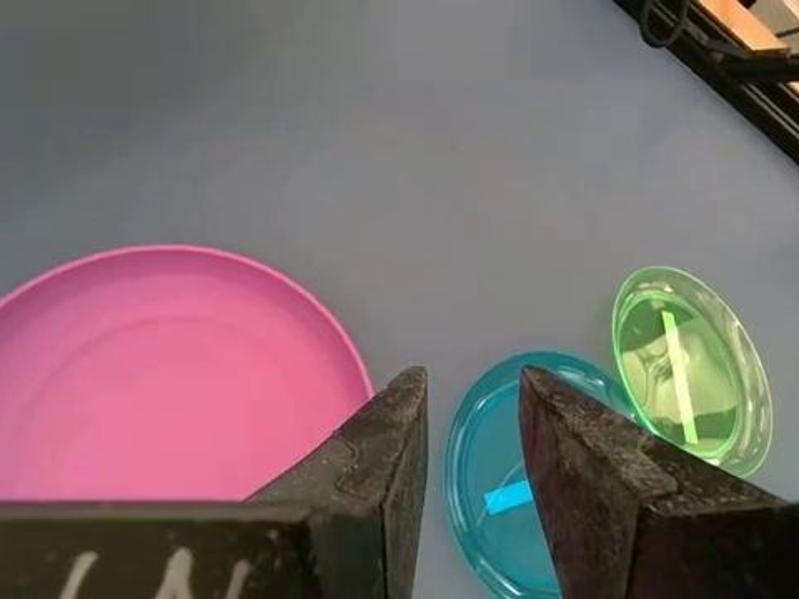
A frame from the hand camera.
Looking at this image, is the blue plate at [493, 514] to the left of the gripper?
Options: No | Yes
=> No
As pictured, is the pink plate at [155, 375] to the left or the right of the gripper fingers?
Options: right | left
=> left
Considering only up and down in the image, which one takes the gripper away from the blue plate at [493, 514]?
Options: up | down
=> up
